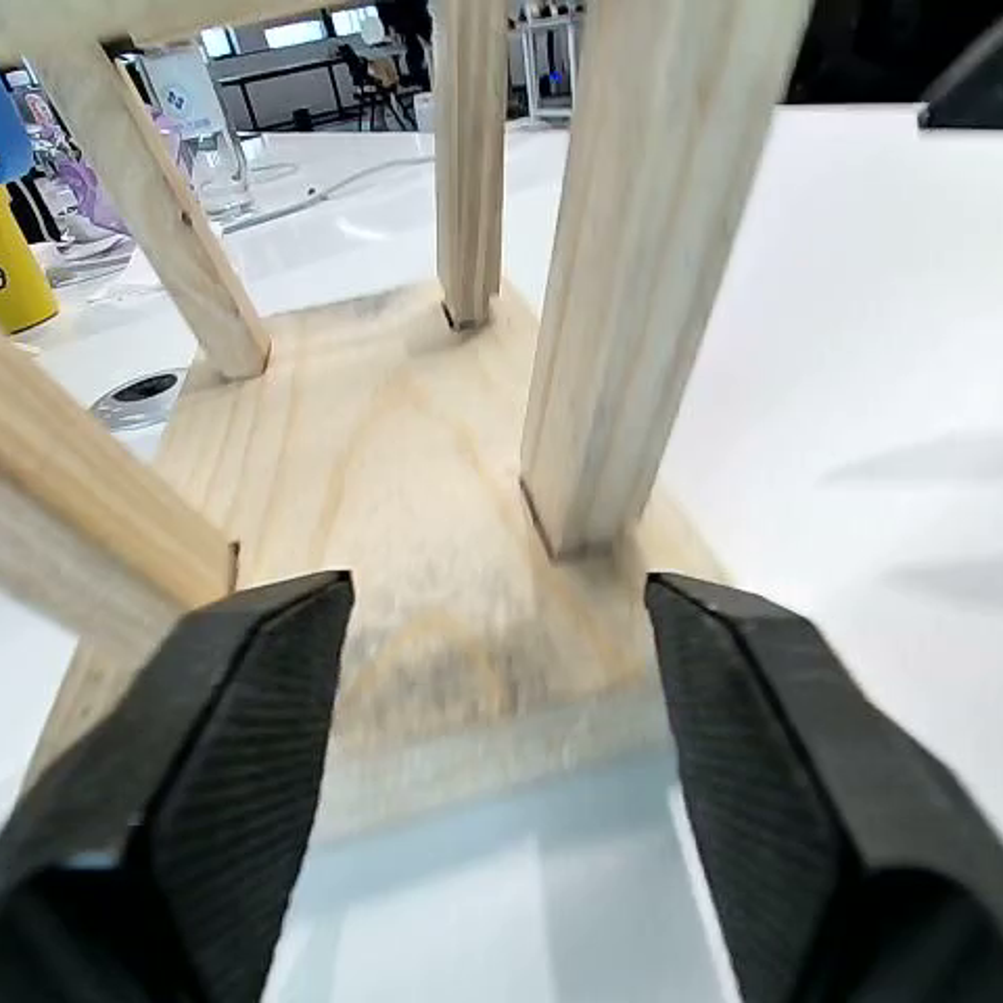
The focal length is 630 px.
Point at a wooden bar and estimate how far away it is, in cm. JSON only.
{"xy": [467, 36], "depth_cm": 18.7}
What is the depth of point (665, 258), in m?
0.09
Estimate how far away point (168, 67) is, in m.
0.56
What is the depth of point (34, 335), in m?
0.41
